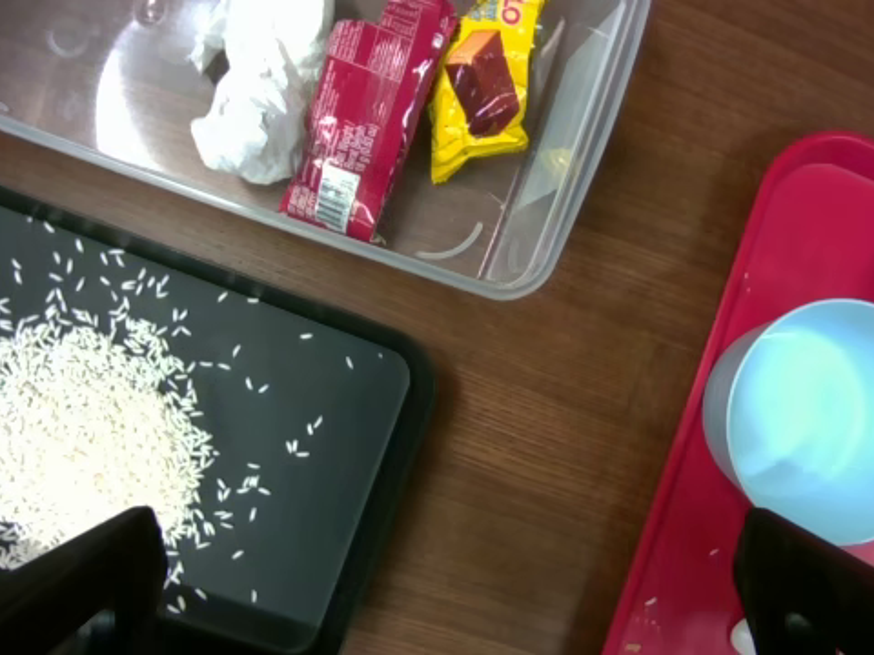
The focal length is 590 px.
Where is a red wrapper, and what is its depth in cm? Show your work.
Location: (383, 55)
Opposite edges: (320, 89), (416, 127)
Size in pixels = √((416 - 320)² + (127 - 89)²) = 103 px
True size ≈ 4.5 cm
Depth = focal length · true size / size in pixels = 590 · 4.5 / 103 = 25.8 cm
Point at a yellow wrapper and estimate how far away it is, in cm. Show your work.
Location: (483, 75)
Opposite edges: (436, 85), (526, 96)
Size in pixels = √((526 - 436)² + (96 - 85)²) = 91 px
True size ≈ 4.3 cm
Depth = focal length · true size / size in pixels = 590 · 4.3 / 91 = 27.9 cm
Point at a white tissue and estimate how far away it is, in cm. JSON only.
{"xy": [268, 33], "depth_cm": 25.8}
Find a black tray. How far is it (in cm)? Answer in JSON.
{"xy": [314, 572], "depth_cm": 29.9}
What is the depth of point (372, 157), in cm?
26.8
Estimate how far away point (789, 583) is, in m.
0.081
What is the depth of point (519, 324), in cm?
31.5
